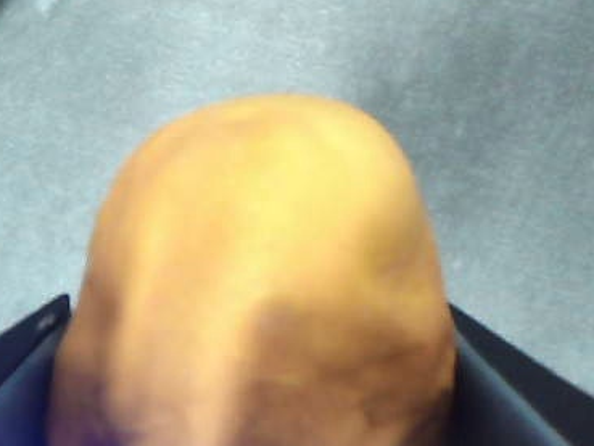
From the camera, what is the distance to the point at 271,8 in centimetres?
27.8

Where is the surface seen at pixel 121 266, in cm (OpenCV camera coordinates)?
(-2.3, 0.6, 9.3)

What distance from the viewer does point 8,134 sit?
10.78 inches

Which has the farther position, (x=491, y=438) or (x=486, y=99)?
(x=486, y=99)

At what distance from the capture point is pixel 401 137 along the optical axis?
0.908 ft

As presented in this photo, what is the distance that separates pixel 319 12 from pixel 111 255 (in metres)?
0.203

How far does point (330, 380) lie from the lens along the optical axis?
0.088m

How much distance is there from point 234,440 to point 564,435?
0.126ft

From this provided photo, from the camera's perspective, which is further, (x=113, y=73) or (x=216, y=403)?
(x=113, y=73)

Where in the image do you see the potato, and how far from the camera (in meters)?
(250, 306), 0.084 meters

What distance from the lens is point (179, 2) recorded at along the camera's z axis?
0.910 ft

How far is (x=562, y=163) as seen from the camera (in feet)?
0.910

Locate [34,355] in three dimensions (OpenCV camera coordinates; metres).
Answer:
(-0.038, 0.019, 0.104)

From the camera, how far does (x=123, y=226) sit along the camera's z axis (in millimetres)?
97

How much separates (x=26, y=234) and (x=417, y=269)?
21.0 cm

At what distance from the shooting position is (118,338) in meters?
0.089

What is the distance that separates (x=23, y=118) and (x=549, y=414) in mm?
236
